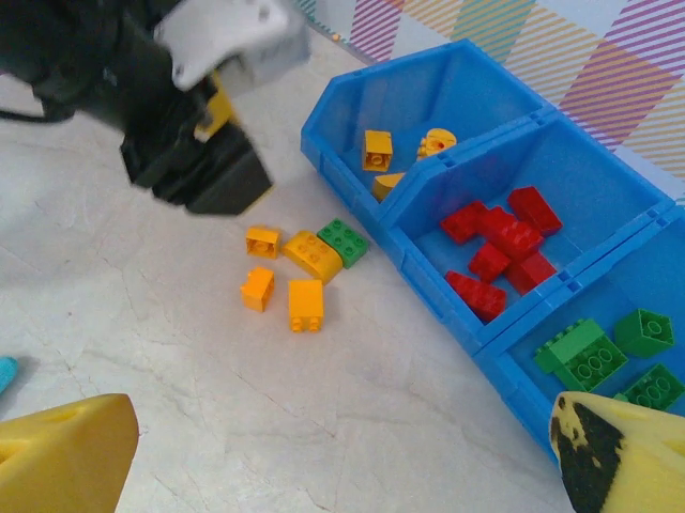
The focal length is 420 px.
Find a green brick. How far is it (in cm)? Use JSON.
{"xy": [338, 235], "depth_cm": 45.2}
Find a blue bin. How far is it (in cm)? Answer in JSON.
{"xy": [640, 275], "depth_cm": 44.4}
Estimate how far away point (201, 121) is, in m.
0.231
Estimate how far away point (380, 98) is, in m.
0.500
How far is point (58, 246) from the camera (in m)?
0.427
